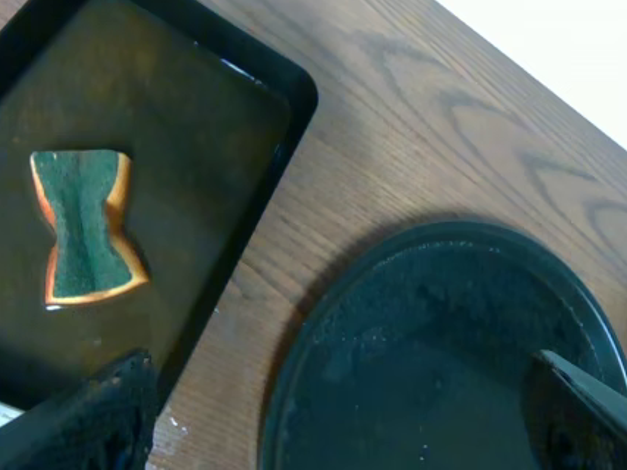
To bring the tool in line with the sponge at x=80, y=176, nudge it left.
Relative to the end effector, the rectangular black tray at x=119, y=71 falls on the left.
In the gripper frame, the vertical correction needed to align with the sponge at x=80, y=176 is 37 mm down.
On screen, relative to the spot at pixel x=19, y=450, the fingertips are higher.
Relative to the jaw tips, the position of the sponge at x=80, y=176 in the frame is higher.
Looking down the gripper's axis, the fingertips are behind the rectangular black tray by 274 mm.
